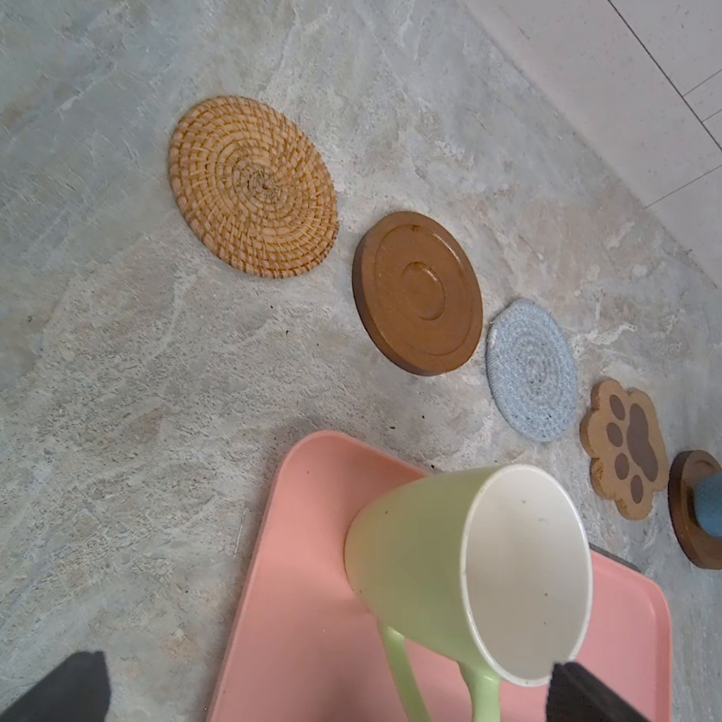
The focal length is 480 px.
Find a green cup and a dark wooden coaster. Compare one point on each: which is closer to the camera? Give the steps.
Green cup: at (491, 539), depth ≈ 25.1 cm
Dark wooden coaster: at (416, 290), depth ≈ 33.6 cm
Comparison: 25.1 < 33.6
Closer to the camera: green cup
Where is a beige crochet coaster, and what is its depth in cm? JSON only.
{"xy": [249, 173], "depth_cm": 28.6}
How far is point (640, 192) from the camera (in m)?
0.579
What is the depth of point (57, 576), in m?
0.206
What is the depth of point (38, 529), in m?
0.206
